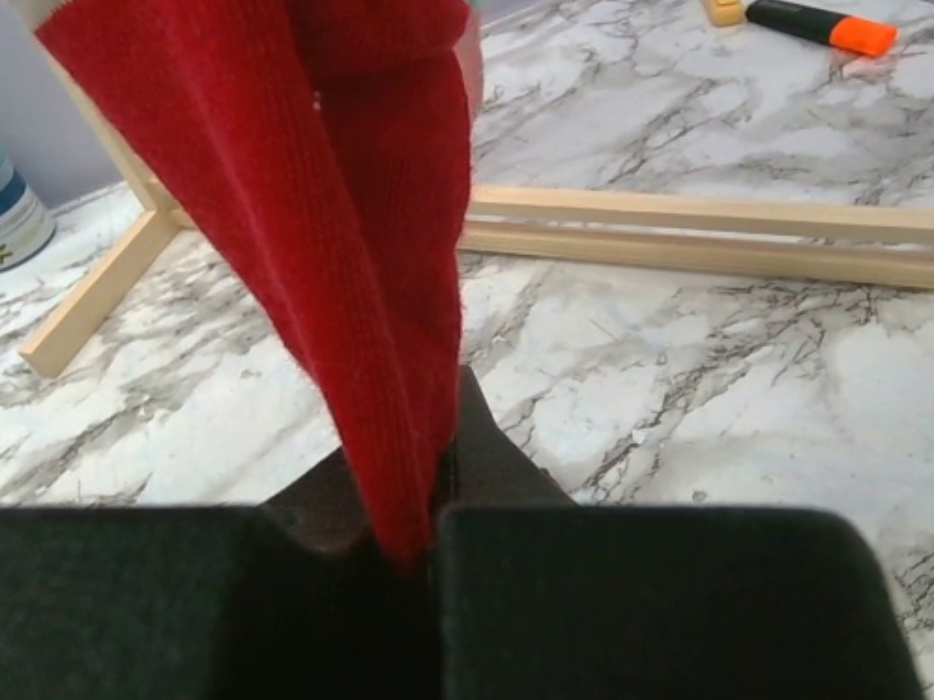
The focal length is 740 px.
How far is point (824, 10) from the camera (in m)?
0.515
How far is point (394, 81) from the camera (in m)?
0.080
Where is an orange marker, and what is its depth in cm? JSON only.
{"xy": [854, 34], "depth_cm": 48.9}
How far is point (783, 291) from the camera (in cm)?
36.8
